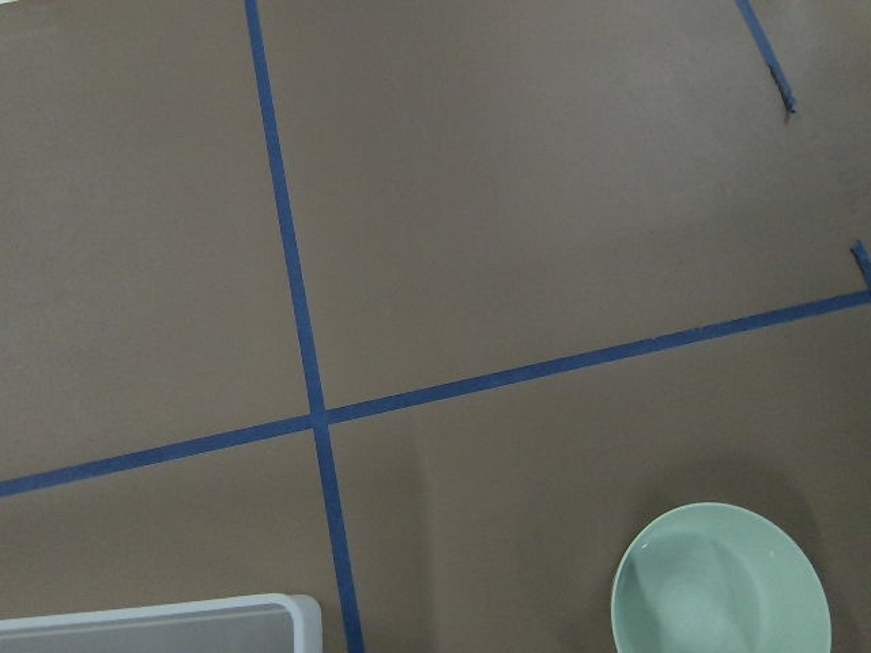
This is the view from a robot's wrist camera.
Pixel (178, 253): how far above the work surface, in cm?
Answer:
0.0
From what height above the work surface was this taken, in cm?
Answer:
41.4
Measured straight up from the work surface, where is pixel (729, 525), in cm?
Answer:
1.7
